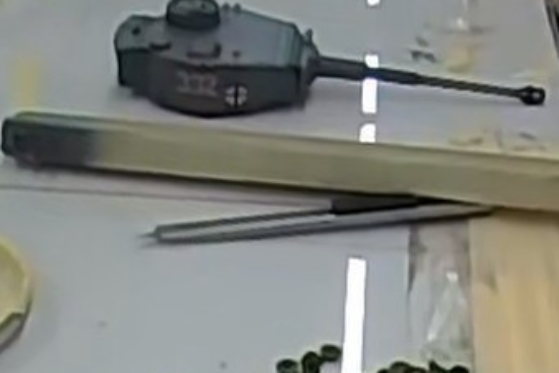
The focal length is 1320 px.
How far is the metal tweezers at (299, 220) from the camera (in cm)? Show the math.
Opposite edges: (147, 240), (487, 206)
Real size across the view ≈ 12.9 cm
Apparent size = √((487 - 147)² + (240 - 206)²) = 342 px
Distance from the camera = focal length × real size / apparent size = 1320 × 12.9 / 342 = 49.8 cm
